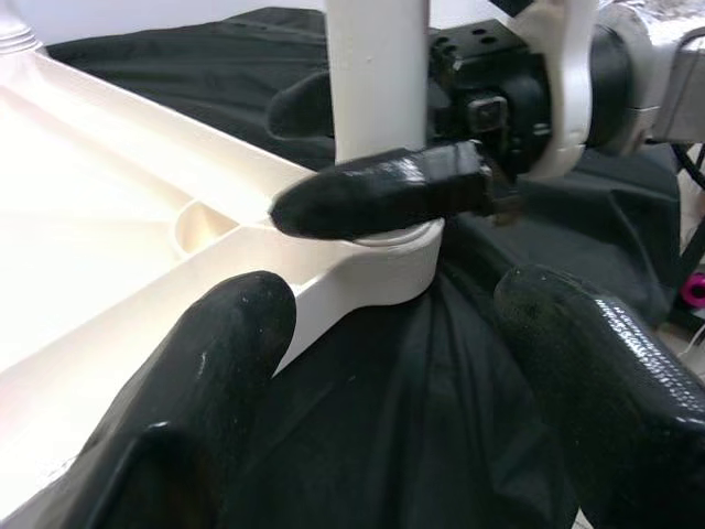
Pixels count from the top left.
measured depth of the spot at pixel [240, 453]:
0.071 m
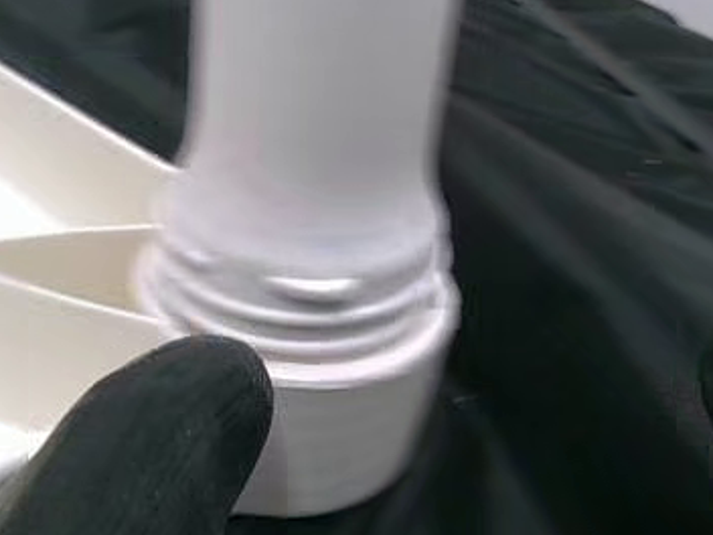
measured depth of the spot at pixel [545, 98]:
0.348 m
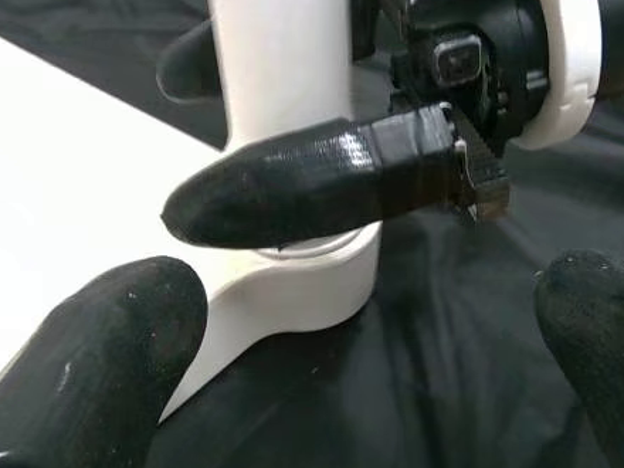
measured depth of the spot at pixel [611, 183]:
0.260 m
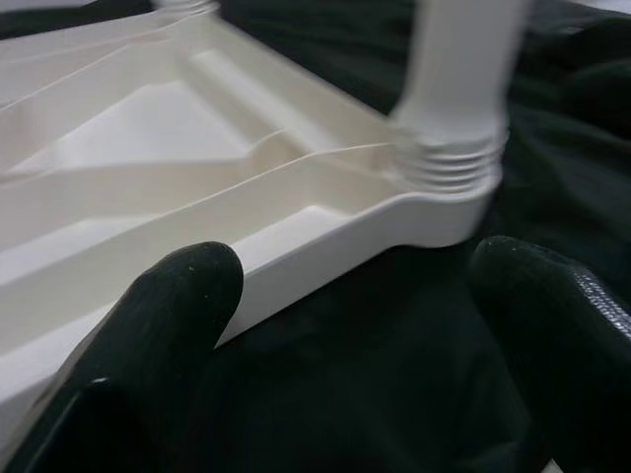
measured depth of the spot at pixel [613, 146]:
0.246 m
